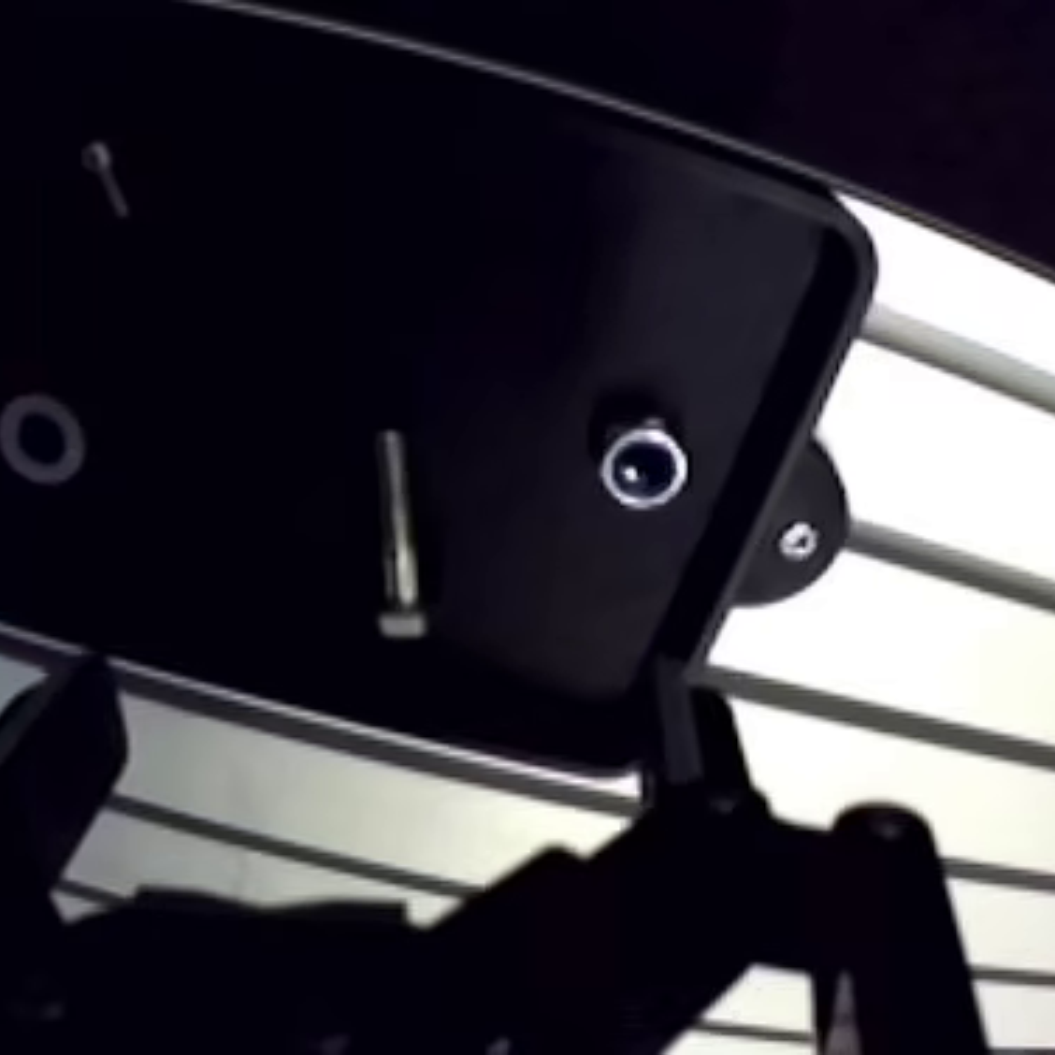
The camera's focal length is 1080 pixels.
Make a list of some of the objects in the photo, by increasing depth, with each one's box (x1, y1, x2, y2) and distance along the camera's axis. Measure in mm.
metal bolt: [598, 418, 690, 511], 228 mm
metal bolt: [376, 429, 426, 640], 235 mm
metal bolt: [777, 522, 822, 564], 239 mm

